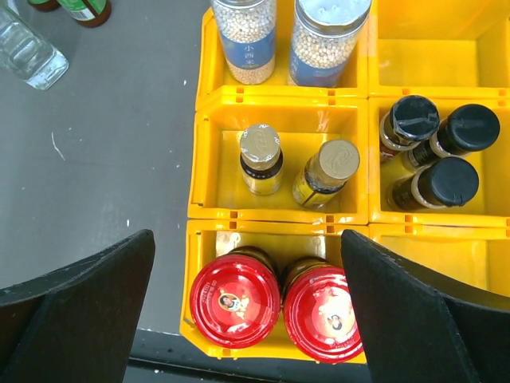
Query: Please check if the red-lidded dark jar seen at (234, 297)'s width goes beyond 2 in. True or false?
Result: true
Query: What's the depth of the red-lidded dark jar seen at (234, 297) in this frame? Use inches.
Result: 8.7 in
